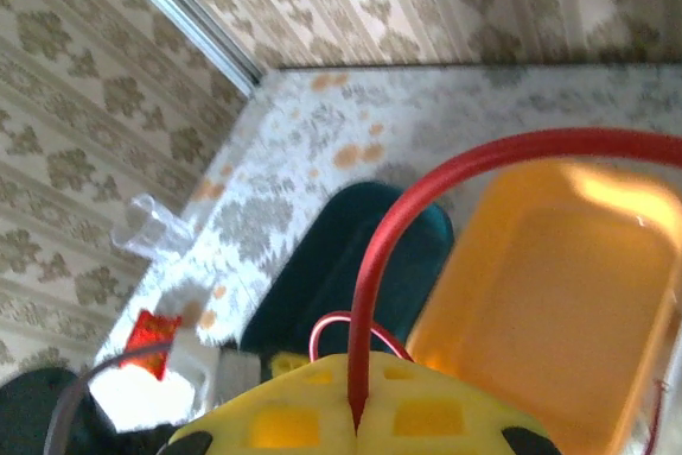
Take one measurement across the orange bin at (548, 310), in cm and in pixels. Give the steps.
Physical span ~ 16.4 cm
Edges: (455, 245), (658, 348)
Apparent span = sqrt((658 - 455)**2 + (348 - 245)**2) = 228 px
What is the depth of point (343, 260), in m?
0.54
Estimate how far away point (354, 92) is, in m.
0.70
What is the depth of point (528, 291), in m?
0.42
